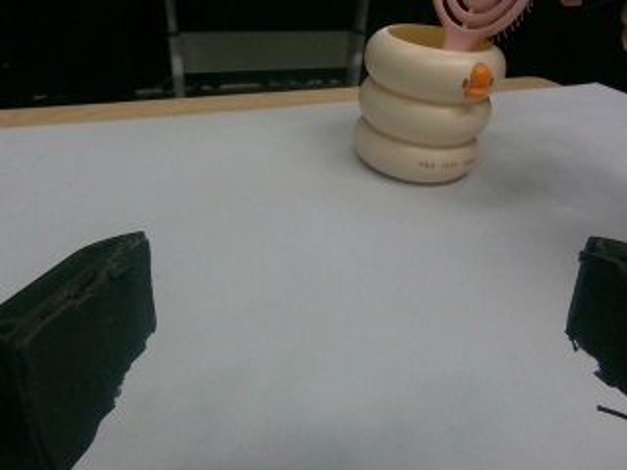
**Question:** Let me know whether the cup at (426, 108) is farther from the camera than 200 mm. Write 1 for yes and 0 for no.
**Answer:** 1

**Question:** Which of the two, the brush at (479, 20) or point (122, 153), is further from the camera?
**Answer:** point (122, 153)

**Question:** If I'm looking through this camera, how far away is point (481, 322)? I need it in mm. Roughly is fine. Number only.
**Answer:** 223

**Question:** For point (394, 112) and point (20, 273), which is farther from the camera?
**Answer:** point (394, 112)

**Question:** What depth does the camera see point (486, 173) at? I need it in mm. Roughly is fine. Number only.
**Answer:** 359

